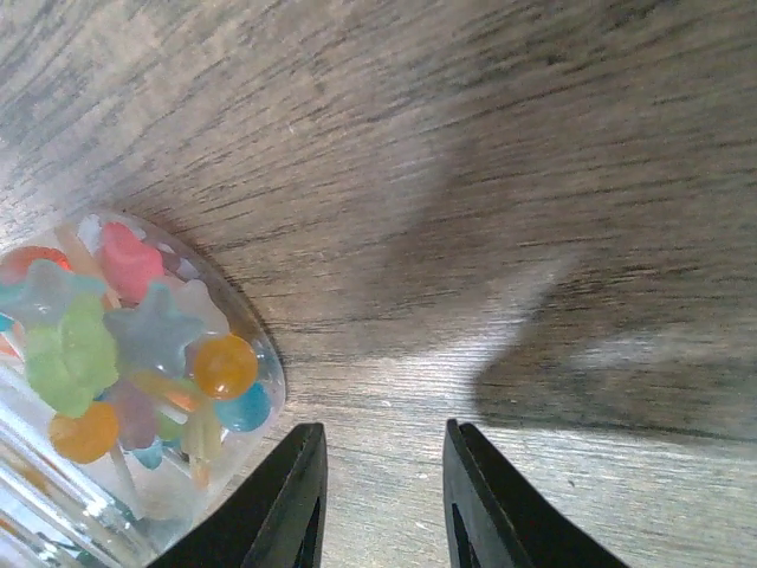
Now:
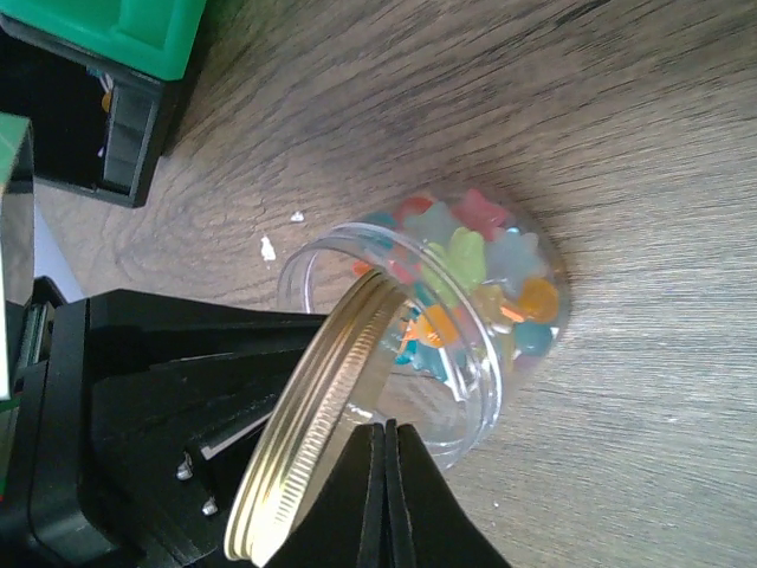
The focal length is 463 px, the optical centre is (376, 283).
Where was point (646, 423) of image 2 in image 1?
[402, 478]
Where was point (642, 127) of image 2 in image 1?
[262, 131]
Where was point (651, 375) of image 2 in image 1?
[387, 433]
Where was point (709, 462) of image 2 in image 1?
hidden
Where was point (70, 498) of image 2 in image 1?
out of view
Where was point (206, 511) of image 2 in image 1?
out of view
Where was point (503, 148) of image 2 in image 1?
[131, 161]
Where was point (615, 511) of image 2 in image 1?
[406, 552]
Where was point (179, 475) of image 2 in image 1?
out of view
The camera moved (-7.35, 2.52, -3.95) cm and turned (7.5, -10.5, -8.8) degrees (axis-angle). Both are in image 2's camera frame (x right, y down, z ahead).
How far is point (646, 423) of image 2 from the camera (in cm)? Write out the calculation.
Match in image 1: (402, 478)
Lens distortion: small
Without the rotation = (402, 478) rotated by (-7.5, 10.5, 8.8) degrees = (455, 568)
Disparity in x = 455 - 646 = -191 px
Pixels from centre = 455 - 376 = 79 px
Depth = (focal length · move right - pixels from centre · move ahead) / disparity = (463 · (-7.35) - 79 · (-3.95)) / (-191) = (-3403.05 - (-312.05)) / (-191) = -3091 / (-191) = 16.2 cm
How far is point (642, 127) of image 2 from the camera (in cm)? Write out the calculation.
Match in image 1: (262, 131)
Lens distortion: small
Without the rotation = (262, 131) rotated by (-7.5, 10.5, 8.8) degrees = (370, 190)
Disparity in x = 370 - 642 = -272 px
Pixels from centre = 370 - 376 = -6 px
Depth = (focal length · move right - pixels from centre · move ahead) / disparity = (463 · (-7.35) - (-6) · (-3.95)) / (-272) = (-3403.05 - 23.7) / (-272) = -3426.75 / (-272) = 12.6 cm
